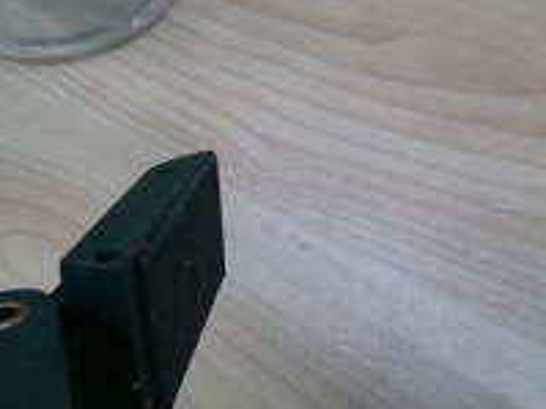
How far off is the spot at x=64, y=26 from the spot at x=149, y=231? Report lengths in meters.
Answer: 0.14 m
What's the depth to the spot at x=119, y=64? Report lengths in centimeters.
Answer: 21 cm
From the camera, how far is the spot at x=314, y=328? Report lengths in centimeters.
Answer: 14 cm
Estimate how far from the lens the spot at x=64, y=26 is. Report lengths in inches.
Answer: 8 in
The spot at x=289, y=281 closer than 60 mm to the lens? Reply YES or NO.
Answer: NO
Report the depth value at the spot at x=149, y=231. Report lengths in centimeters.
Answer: 8 cm
